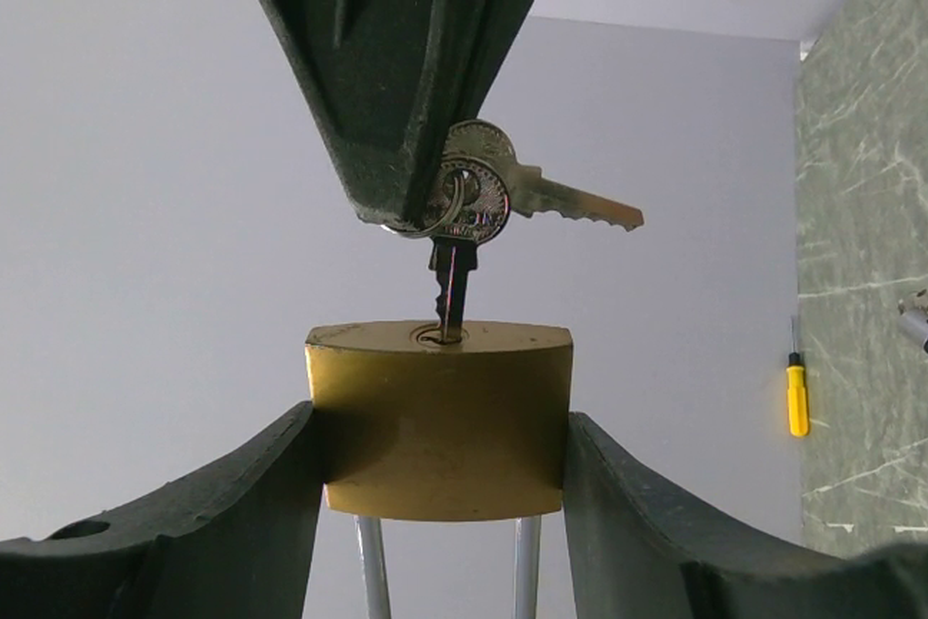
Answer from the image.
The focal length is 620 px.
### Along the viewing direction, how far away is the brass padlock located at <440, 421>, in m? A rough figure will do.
0.13 m.

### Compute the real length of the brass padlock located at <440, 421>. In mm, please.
55 mm.

